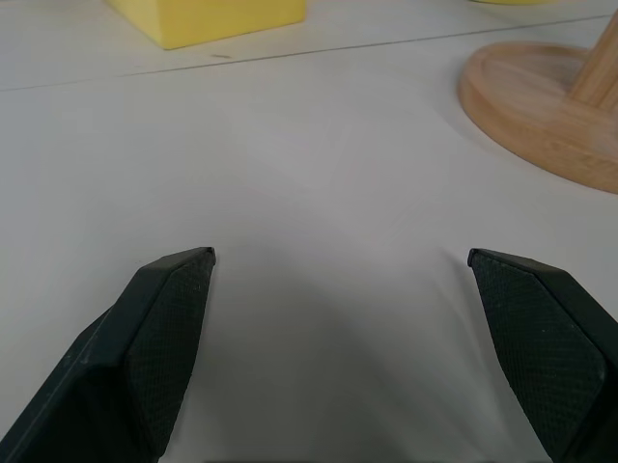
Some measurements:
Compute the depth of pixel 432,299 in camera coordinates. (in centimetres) 11
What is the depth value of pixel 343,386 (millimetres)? 91
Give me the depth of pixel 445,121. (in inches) 7
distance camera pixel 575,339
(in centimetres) 6
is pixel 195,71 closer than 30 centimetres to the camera yep
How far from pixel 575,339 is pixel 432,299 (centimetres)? 5
